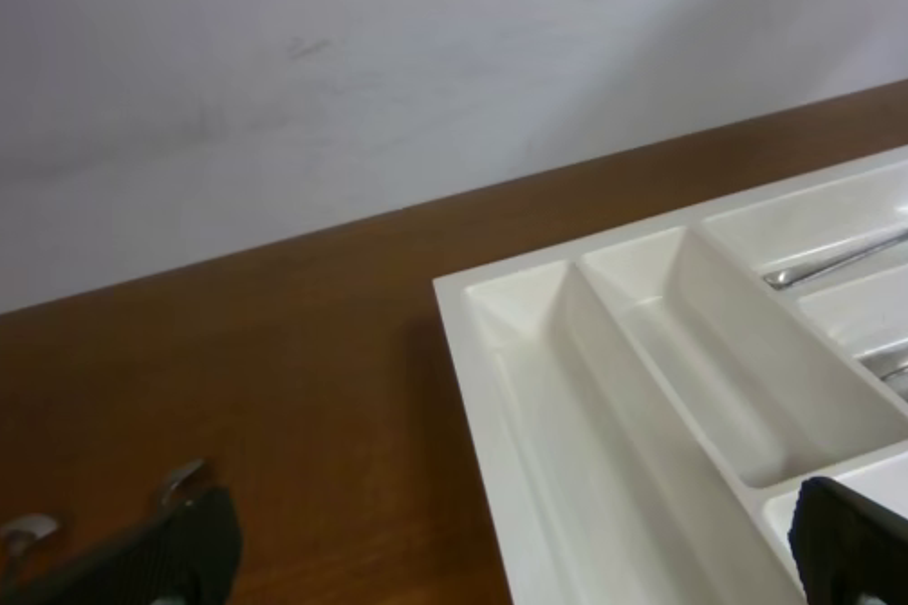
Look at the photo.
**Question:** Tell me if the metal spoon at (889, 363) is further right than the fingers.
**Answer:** yes

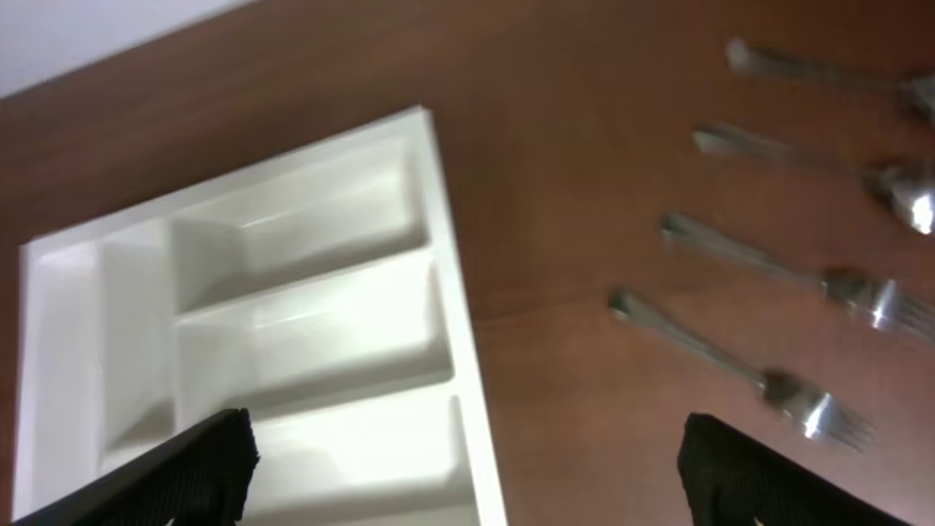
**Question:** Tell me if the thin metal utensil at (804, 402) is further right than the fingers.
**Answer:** yes

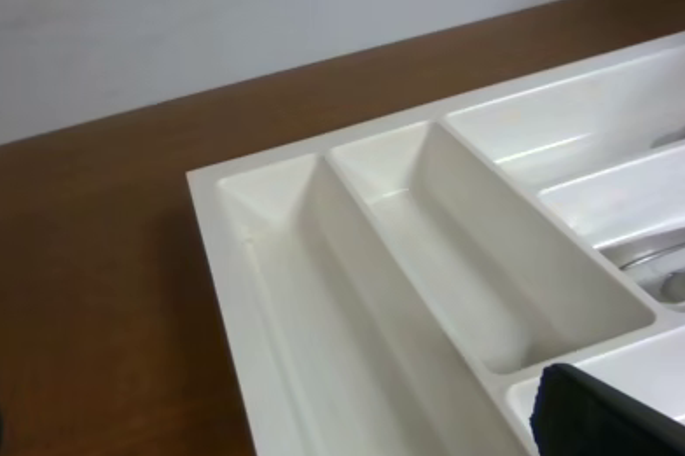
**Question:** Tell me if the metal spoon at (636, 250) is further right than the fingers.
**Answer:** yes

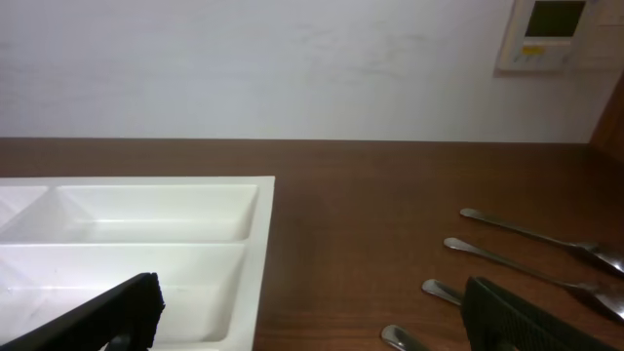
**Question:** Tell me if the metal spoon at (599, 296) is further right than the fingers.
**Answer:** yes

